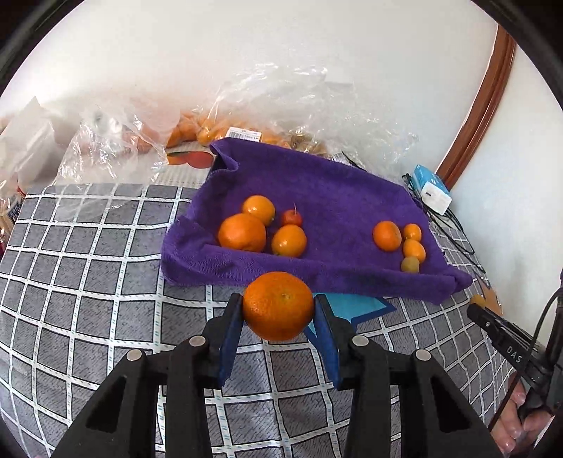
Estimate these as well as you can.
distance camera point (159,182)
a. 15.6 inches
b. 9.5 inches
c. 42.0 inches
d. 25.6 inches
b.
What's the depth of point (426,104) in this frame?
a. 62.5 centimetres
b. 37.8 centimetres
b.
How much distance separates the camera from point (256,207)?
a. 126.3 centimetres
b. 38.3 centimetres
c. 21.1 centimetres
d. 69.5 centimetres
c.
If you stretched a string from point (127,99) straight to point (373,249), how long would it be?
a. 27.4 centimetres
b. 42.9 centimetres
b.
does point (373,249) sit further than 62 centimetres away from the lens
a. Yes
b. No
b.
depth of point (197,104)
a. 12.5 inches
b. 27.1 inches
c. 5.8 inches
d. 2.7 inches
a.
